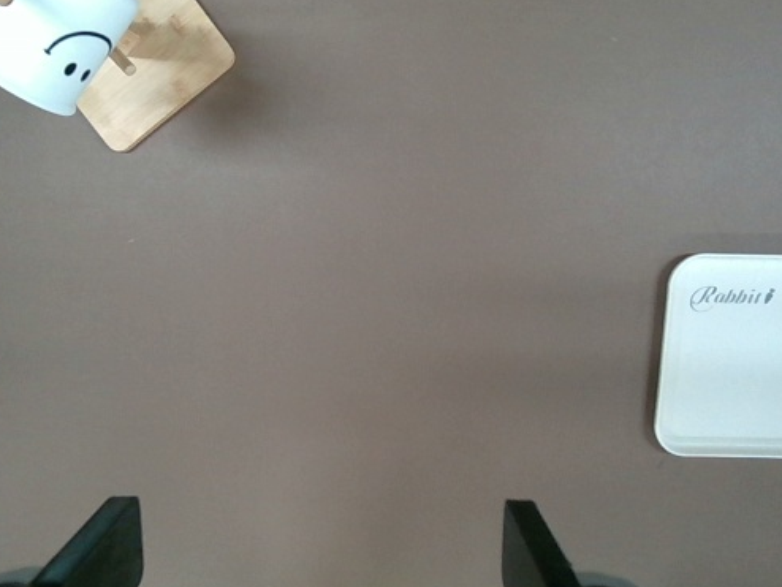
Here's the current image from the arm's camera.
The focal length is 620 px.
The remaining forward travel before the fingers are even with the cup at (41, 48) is 21 cm.
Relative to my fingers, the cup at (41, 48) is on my left.
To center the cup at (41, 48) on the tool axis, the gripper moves 18 cm left and 19 cm up.
